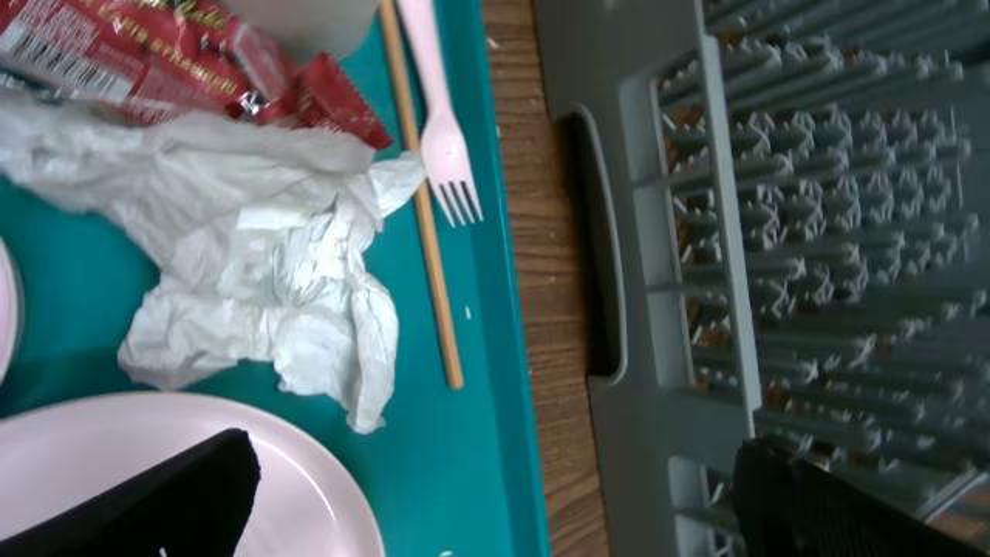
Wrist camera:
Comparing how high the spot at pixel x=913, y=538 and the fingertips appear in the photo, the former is lower.
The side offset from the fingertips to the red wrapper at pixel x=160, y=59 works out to 0.13 m left.
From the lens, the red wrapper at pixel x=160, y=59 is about 0.19 m away.
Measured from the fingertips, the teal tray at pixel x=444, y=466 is 0.17 m away.
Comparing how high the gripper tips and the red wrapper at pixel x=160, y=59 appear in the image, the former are lower.
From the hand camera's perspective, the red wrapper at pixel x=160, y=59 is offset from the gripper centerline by 0.06 m up.
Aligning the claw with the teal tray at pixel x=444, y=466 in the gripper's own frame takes 0.03 m left and 0.12 m down.
